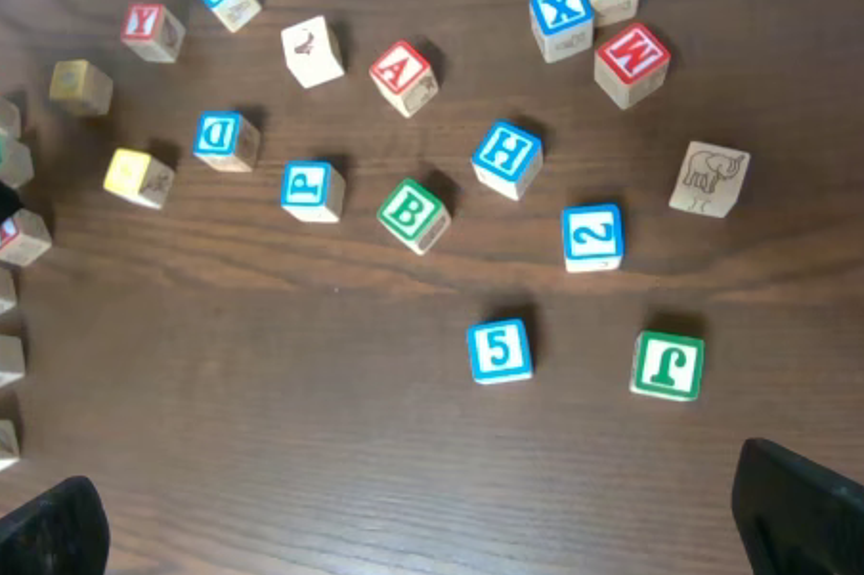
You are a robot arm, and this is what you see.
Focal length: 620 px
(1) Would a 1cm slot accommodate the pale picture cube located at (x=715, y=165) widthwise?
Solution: No
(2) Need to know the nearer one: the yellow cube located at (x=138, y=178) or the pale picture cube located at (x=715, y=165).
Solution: pale picture cube
